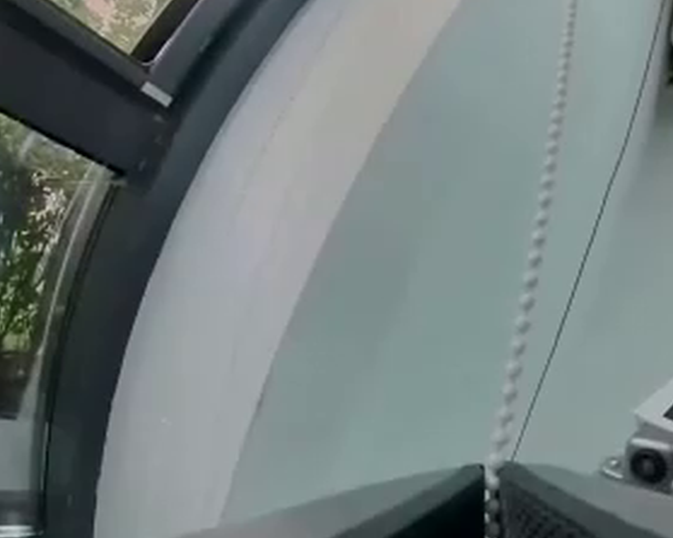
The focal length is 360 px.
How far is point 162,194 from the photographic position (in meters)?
0.380

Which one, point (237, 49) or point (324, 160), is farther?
point (237, 49)

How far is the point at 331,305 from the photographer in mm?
239

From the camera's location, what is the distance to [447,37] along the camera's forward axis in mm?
223

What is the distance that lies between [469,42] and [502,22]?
2.16 inches

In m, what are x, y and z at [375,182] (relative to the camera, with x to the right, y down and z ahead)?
(0.022, -0.054, 0.230)

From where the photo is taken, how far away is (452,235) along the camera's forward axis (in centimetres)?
30.7

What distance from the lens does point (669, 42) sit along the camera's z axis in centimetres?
103.3

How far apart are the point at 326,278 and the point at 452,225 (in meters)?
0.132

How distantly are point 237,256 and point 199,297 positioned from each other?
0.178ft

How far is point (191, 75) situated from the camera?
0.381 meters

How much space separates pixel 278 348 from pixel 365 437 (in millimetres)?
145

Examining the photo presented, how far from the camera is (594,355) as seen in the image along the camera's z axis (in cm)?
126.2

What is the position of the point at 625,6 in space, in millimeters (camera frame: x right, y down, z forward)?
(539, -588, 510)

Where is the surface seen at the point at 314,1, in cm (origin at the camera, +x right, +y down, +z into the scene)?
(-4.5, -29.1, 37.5)

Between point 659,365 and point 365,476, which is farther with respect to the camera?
point 659,365

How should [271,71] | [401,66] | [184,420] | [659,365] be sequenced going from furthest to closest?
1. [659,365]
2. [271,71]
3. [184,420]
4. [401,66]

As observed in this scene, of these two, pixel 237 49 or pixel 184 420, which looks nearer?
pixel 184 420

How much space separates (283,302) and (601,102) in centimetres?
73.8

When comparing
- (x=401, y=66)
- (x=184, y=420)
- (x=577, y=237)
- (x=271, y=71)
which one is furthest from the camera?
(x=577, y=237)

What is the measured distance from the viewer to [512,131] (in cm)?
32.0

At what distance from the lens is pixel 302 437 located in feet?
0.843

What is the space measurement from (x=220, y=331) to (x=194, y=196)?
0.161 metres
